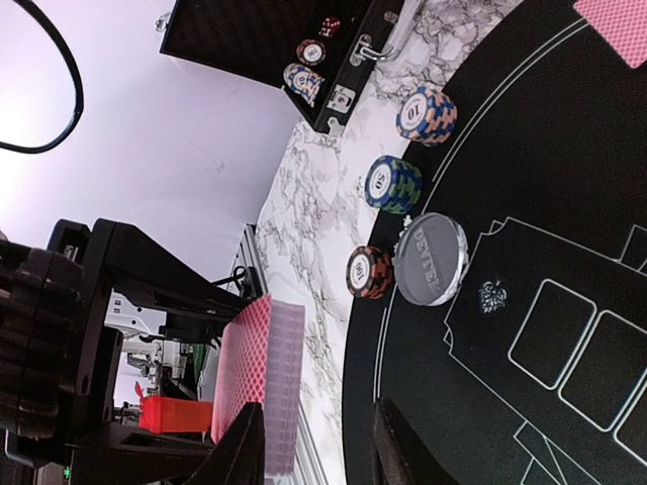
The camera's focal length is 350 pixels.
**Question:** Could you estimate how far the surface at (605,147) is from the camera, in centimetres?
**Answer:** approximately 12.2 centimetres

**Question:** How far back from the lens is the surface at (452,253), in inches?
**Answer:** approximately 7.7 inches

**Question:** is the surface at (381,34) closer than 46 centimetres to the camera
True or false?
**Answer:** true

